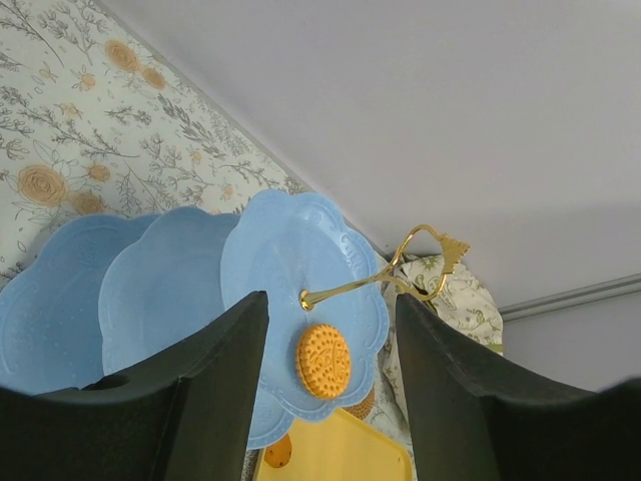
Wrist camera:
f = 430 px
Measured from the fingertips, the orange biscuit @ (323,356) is 14.1 cm away.
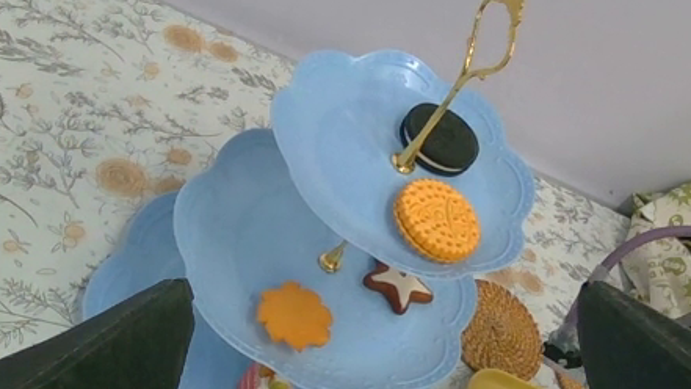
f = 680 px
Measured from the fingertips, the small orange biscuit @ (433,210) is 19.6 cm away.
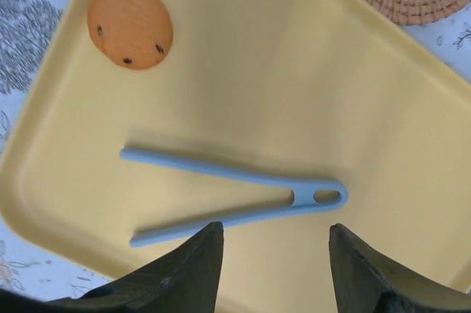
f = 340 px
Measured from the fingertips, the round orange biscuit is 13.7 cm away.
